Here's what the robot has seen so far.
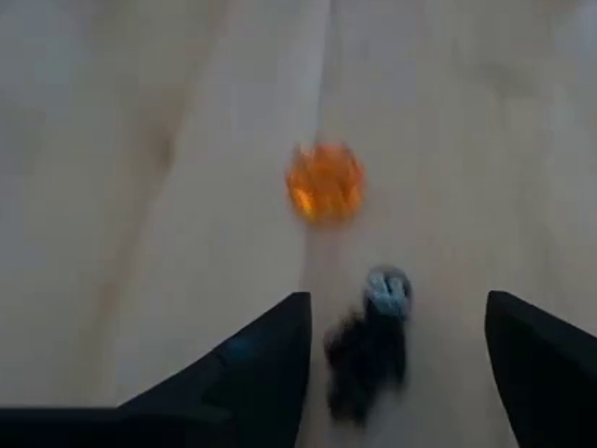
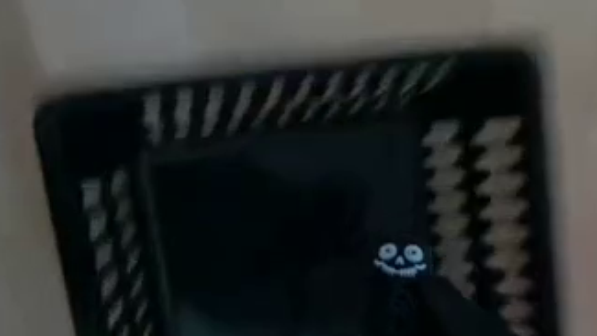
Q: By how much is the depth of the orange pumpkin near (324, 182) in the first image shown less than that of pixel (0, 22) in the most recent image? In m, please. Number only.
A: 0.024
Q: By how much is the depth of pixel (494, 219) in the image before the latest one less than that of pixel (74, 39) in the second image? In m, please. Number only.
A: 0.027
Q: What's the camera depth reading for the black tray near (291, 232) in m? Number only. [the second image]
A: 0.179
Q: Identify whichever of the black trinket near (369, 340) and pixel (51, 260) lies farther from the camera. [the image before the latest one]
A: pixel (51, 260)
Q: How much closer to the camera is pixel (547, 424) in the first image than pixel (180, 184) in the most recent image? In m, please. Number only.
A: 0.097
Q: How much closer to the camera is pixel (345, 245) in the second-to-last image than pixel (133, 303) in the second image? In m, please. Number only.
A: 0.025
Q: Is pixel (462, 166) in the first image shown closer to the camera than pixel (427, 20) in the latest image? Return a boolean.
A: True
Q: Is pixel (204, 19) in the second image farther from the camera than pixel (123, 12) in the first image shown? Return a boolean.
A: False
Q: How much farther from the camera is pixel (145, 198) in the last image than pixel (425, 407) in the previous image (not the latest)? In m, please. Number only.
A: 0.059
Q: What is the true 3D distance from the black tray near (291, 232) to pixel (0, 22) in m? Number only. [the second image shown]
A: 0.098
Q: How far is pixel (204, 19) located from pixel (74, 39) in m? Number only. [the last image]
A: 0.036
